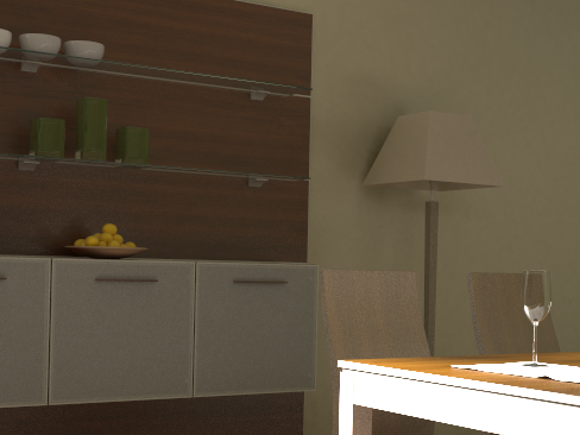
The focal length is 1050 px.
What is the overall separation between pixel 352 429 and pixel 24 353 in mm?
1872

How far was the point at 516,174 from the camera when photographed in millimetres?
5906

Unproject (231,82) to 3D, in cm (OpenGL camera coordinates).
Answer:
(-26, 60, -471)

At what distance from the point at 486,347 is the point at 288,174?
1936 mm

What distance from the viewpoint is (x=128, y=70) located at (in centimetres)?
450

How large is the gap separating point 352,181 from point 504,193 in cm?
104

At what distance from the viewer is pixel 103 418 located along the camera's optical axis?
4548mm

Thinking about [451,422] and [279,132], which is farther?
[279,132]

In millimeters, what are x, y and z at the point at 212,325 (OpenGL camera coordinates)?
(-328, -455, -4449)

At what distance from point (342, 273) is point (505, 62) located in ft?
10.2

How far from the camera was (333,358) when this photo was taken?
3.04 metres

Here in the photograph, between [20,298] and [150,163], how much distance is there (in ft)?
3.13

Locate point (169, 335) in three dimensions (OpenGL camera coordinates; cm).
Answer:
(-50, -49, -434)

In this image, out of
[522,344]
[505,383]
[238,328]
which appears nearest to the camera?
[505,383]

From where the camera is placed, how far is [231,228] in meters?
4.90

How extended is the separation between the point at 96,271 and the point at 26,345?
39 centimetres

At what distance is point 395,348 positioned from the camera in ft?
10.4

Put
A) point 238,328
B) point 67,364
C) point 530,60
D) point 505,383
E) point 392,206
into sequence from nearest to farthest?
1. point 505,383
2. point 67,364
3. point 238,328
4. point 392,206
5. point 530,60

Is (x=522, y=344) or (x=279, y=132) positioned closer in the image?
(x=522, y=344)

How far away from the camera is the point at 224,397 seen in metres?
4.85

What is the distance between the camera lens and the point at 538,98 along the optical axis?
601cm

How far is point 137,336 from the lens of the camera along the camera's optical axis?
4273 millimetres
